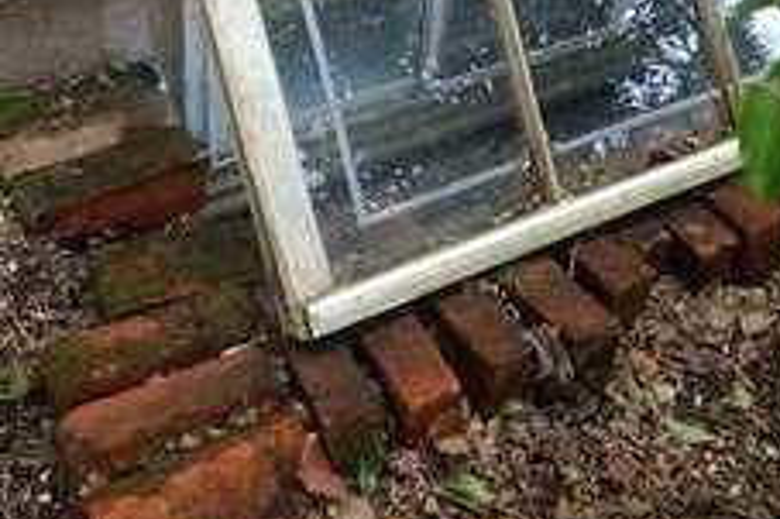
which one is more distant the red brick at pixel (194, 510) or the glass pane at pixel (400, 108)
glass pane
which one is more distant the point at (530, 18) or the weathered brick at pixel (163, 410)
point at (530, 18)
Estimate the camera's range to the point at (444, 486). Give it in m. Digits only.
1.67
